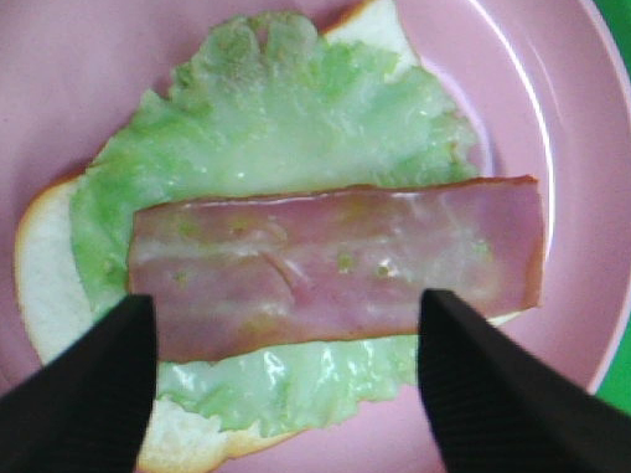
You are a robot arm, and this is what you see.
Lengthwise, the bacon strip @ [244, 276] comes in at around 11.7 cm.
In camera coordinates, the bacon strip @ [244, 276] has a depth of 16.8 cm.
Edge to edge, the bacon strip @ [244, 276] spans 4.3 cm.
